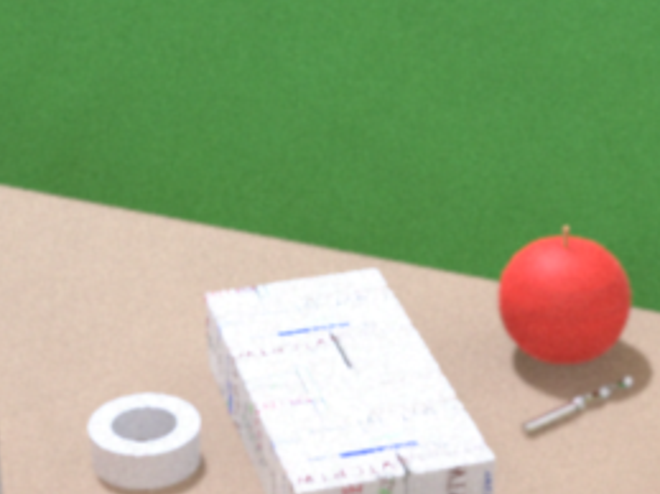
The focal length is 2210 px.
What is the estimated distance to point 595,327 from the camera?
1064 millimetres

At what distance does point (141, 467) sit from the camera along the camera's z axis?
3.277ft

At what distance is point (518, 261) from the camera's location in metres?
1.081

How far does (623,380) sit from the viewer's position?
1.072 metres

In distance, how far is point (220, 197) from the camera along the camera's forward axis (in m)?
1.539

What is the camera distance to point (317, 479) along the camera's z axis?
936 mm

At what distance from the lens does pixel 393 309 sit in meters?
1.064
